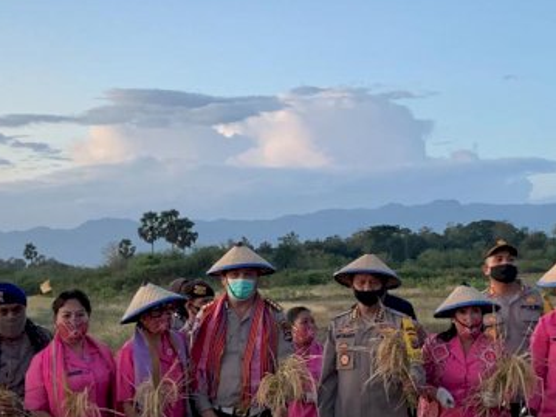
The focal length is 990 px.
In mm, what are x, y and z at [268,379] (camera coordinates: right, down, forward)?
(-55, 1027, 5925)

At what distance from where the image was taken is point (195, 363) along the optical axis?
20.6 feet

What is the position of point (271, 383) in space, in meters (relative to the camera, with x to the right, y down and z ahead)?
(-0.04, 1.06, 5.93)

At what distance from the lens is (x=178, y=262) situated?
37.0 meters

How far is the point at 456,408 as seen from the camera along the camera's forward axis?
19.0 ft

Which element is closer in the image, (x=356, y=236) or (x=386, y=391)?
(x=386, y=391)

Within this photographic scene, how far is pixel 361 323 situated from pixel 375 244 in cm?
2492

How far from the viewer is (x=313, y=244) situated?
122ft

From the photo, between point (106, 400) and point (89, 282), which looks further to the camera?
point (89, 282)

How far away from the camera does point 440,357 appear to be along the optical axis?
5.95 metres

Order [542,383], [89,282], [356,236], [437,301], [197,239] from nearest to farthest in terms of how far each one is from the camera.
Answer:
[542,383]
[437,301]
[356,236]
[89,282]
[197,239]

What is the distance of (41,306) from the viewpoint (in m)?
37.3

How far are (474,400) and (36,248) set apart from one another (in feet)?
199

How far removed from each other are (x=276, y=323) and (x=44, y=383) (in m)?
1.51

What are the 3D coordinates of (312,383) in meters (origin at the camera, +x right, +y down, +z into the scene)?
(0.21, 1.07, 5.97)

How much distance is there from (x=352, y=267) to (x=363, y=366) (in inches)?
24.5

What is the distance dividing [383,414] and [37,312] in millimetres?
29596

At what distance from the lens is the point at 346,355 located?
19.9 feet

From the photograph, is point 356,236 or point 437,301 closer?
point 437,301

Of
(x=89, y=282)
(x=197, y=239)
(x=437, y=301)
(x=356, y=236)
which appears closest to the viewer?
(x=437, y=301)

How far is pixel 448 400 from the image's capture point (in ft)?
18.6

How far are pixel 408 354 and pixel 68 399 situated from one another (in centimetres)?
197

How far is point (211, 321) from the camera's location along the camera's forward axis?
20.8 ft
